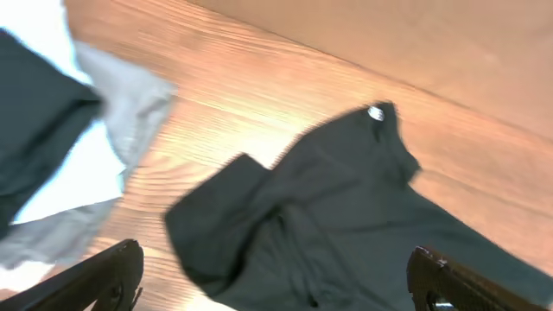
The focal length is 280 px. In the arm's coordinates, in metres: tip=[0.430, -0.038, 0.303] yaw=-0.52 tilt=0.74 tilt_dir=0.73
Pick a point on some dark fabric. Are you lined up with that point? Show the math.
Dark fabric: pixel (296, 236)
Where the gripper would land, going straight down: (214, 232)
Gap right in the image ≈ 0.117 m
Gap up in the image ≈ -0.005 m
Image right, in the arm's axes = (cos(yaw), sin(yaw)) = (cos(-0.52), sin(-0.52)) = (0.868, -0.497)
Image up, in the arm's axes = (-sin(yaw), cos(yaw)) = (0.497, 0.868)
Move = gap right × image right + gap up × image up = 0.117 × (0.868, -0.497) + (-0.005) × (0.497, 0.868) = (0.099, -0.062) m
Goal = tip + move = (0.430, -0.038) + (0.099, -0.062) = (0.529, -0.100) m
Distance to move = √(0.099² + (-0.062)²) = 0.117 m
Lined up (within 0.02 m)? 0.117 ≥ 0.02, so no
